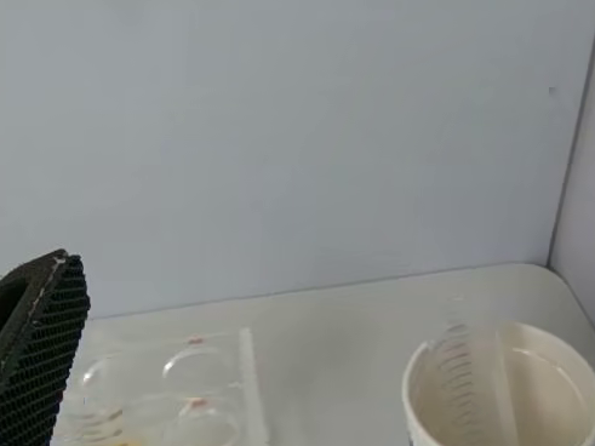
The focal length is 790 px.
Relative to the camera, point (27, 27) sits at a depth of 36.6 centimeters.
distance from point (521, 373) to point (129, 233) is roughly 22.8 centimeters
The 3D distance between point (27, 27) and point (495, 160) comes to 25.3 centimeters.
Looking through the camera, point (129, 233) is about 44.2 centimeters away.
